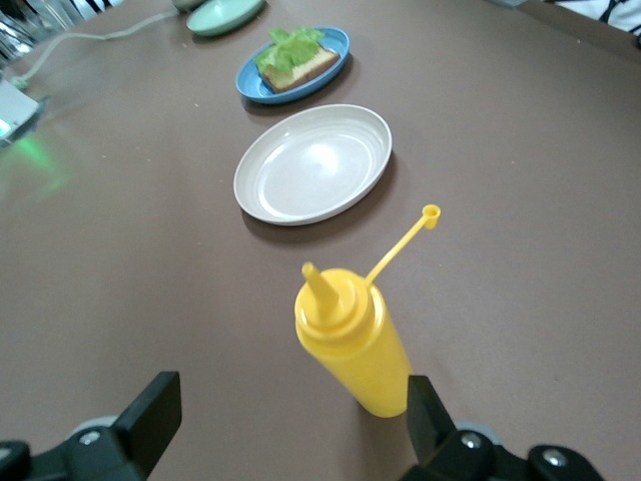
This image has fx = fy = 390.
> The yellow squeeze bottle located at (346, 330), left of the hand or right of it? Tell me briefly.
I'm going with right.
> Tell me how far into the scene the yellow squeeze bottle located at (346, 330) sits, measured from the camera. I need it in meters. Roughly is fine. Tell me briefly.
The depth is 0.18 meters.
